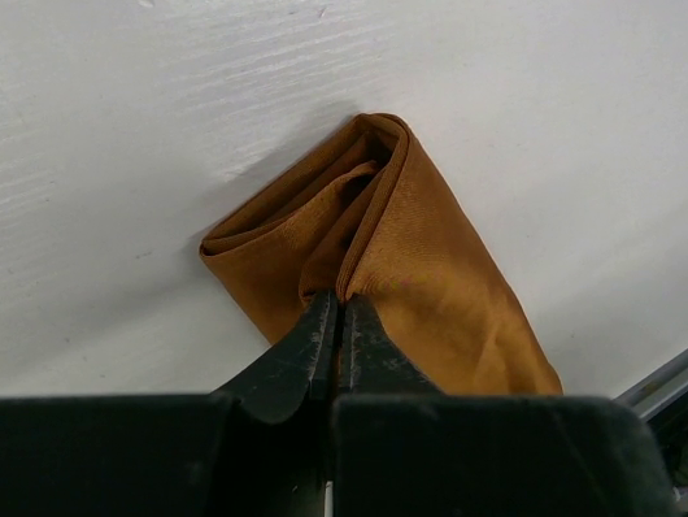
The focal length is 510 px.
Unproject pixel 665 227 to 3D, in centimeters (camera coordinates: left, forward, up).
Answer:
(-19.3, 29.5, 1.8)

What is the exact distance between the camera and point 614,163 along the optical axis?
0.25 m

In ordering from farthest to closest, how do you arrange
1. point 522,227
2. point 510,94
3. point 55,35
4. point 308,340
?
point 522,227, point 510,94, point 55,35, point 308,340

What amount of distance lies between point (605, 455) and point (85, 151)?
0.489 feet

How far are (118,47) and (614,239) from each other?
0.26m

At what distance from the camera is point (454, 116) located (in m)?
0.20

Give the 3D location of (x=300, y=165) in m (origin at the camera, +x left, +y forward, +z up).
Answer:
(0.014, 0.170, 0.031)

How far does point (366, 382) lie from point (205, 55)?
112 mm

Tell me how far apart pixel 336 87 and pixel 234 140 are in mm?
39

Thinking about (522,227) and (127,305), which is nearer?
(127,305)

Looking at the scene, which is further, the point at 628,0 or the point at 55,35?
the point at 628,0

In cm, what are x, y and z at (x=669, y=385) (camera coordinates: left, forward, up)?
(-24.5, 37.2, -9.5)

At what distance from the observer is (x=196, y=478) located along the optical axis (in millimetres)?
33

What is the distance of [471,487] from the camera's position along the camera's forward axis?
30 millimetres

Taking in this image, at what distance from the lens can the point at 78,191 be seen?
14.6cm

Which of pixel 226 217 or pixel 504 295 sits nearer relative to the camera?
pixel 226 217

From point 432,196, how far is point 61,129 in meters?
0.11

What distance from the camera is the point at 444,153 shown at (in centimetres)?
20.0

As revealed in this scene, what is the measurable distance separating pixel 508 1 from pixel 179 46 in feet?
0.41

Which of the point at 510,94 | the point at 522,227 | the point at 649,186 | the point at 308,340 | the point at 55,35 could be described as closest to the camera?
the point at 308,340

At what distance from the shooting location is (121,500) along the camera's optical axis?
0.03m

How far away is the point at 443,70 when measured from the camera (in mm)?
186

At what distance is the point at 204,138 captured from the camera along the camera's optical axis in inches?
6.16
